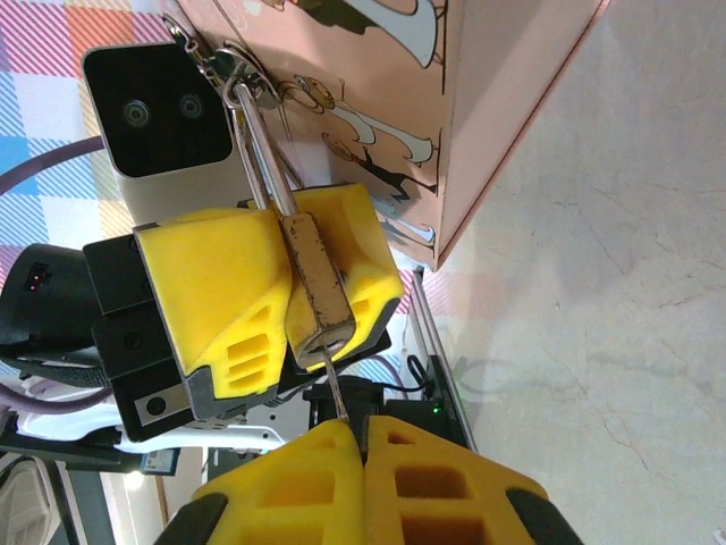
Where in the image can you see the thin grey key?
(338, 392)

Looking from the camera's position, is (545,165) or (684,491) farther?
(545,165)

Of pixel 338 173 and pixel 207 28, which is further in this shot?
pixel 338 173

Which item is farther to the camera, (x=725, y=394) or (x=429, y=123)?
(x=725, y=394)

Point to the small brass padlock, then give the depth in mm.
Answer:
[318, 290], 85 mm

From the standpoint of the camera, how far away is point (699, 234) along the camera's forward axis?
165 millimetres

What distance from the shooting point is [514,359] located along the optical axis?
1.063 feet

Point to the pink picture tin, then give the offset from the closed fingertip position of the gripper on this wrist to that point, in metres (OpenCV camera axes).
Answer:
[454, 91], offset (0.014, -0.065, -0.021)

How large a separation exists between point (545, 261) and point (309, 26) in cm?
24.8

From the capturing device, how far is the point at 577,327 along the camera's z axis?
0.244 meters

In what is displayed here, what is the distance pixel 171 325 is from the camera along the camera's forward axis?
9.4cm

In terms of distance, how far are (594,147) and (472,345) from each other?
0.756 feet

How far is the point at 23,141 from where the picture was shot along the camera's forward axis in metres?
0.647

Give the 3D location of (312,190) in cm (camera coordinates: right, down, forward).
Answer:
(-1.0, -1.9, 9.9)

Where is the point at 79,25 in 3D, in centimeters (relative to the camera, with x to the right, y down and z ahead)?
(-37.1, -33.2, 59.0)

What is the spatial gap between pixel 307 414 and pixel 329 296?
0.387 metres

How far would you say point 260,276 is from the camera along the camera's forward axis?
0.283ft

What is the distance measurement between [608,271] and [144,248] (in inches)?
8.26

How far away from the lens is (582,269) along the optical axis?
0.794ft

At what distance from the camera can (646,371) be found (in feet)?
0.619
